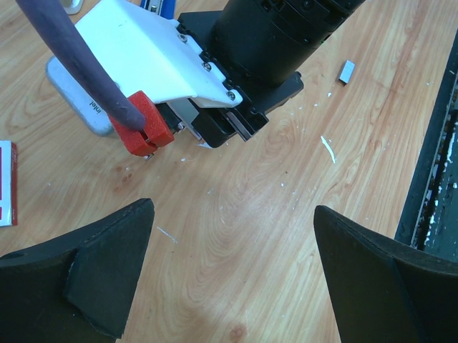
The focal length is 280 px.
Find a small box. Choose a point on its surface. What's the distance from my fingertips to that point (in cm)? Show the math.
Where the fingertips would meet: at (231, 208), depth ≈ 14.9 cm
Small box: at (8, 153), depth ≈ 22.0 cm
Ahead = object depth - fingertip depth = 22.0 - 14.9 = 7.1 cm
Right of the fingertips ≈ -17.8 cm
Down from the fingertips ≈ -3.5 cm
Straight-line distance = √(ahead² + right² + down²) = √(7.1² + (-17.8)² + (-3.5)²) = 19.5 cm
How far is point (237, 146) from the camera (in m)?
0.287
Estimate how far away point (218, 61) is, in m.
0.154
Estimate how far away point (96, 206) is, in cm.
23.8
